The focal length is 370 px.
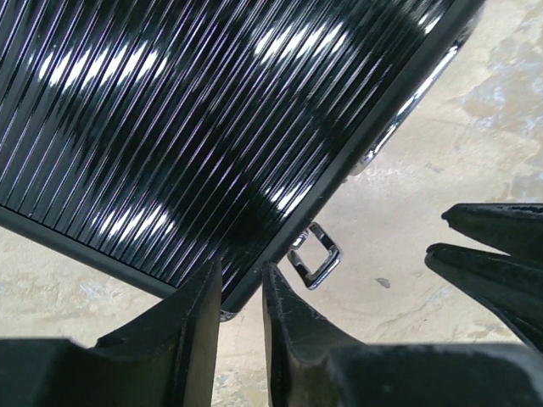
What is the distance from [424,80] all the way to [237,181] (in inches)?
3.44

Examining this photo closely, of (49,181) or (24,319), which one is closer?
(49,181)

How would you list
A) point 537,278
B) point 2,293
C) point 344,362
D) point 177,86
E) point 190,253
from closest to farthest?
1. point 344,362
2. point 537,278
3. point 177,86
4. point 190,253
5. point 2,293

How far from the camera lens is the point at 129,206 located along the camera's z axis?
15.2 centimetres

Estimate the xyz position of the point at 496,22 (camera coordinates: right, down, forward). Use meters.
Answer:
(0.127, -0.103, 0.209)

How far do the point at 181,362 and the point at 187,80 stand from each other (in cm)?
10.5

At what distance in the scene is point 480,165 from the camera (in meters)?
0.245

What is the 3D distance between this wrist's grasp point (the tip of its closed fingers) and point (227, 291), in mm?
33

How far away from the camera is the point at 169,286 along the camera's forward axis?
0.170m

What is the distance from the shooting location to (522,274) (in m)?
0.101

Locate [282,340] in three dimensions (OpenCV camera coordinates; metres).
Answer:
(0.002, 0.027, 0.071)

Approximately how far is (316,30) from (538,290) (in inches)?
4.31

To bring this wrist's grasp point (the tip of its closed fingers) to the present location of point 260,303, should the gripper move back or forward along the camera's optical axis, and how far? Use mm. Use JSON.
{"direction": "forward", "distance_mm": 119}

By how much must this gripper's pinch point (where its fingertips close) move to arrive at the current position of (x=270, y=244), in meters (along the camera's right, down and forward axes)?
(0.012, -0.007, 0.021)

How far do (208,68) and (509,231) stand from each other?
0.116 meters

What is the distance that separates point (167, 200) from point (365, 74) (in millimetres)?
95

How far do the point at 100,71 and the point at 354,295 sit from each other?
0.224 meters

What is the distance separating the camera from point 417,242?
264 millimetres

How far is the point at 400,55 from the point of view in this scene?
0.470 feet

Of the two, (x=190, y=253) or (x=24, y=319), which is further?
(x=24, y=319)

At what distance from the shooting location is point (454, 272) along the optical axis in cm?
11.7

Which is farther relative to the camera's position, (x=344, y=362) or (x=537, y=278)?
(x=537, y=278)

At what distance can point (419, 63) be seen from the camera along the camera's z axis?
14.6 cm

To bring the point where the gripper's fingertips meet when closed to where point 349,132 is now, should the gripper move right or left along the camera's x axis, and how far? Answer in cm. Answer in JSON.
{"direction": "right", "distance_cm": 4.5}

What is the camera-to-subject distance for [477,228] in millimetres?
123

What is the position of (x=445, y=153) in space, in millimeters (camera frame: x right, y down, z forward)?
(112, -33, 238)

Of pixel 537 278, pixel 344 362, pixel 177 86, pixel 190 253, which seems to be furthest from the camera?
pixel 190 253
